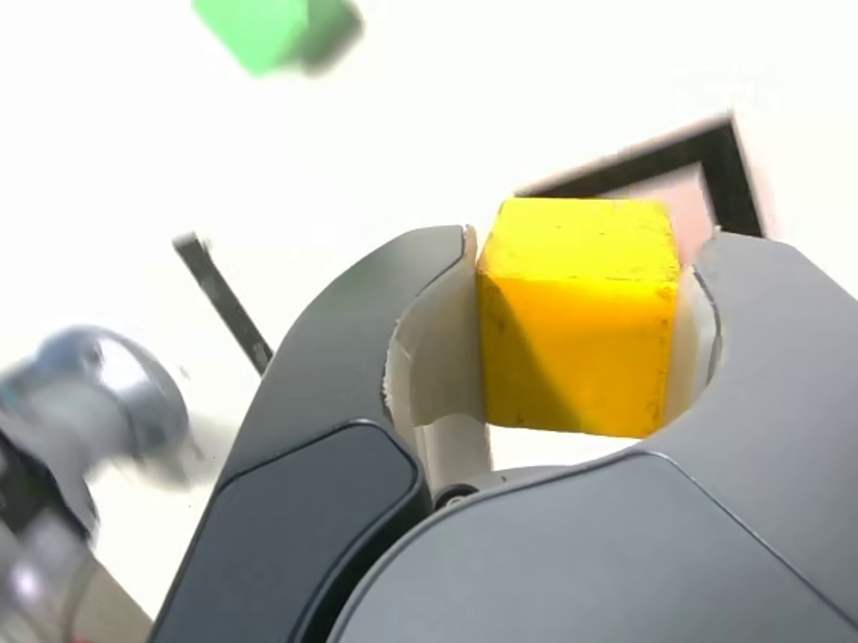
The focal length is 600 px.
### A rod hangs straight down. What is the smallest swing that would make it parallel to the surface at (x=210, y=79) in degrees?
approximately 90°

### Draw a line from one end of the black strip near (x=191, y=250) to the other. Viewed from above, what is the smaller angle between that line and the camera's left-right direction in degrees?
approximately 61°

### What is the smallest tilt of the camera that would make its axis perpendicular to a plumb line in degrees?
approximately 54°

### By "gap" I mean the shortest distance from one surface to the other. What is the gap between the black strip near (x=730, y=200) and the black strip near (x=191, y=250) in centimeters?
approximately 17.8 cm

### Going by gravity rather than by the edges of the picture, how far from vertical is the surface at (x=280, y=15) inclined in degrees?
approximately 88°

